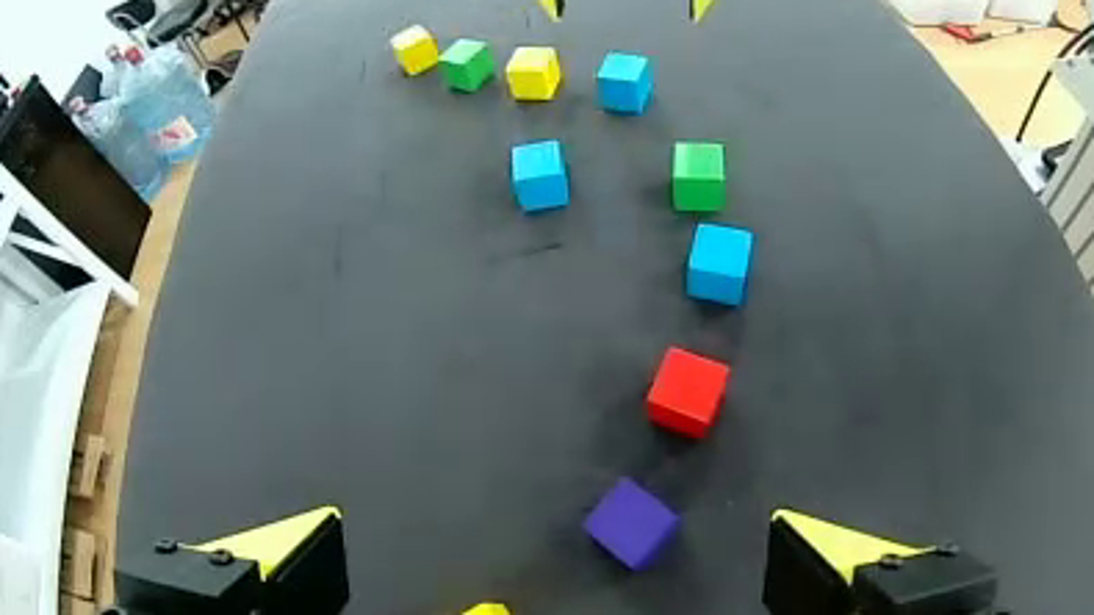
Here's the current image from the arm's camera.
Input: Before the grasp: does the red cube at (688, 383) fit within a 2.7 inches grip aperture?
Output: yes
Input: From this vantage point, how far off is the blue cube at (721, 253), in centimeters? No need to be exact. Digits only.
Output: 30
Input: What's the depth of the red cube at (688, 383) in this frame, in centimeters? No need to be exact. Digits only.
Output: 26
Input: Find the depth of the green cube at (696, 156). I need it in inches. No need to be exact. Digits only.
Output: 13
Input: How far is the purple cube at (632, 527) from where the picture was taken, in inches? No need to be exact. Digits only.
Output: 9
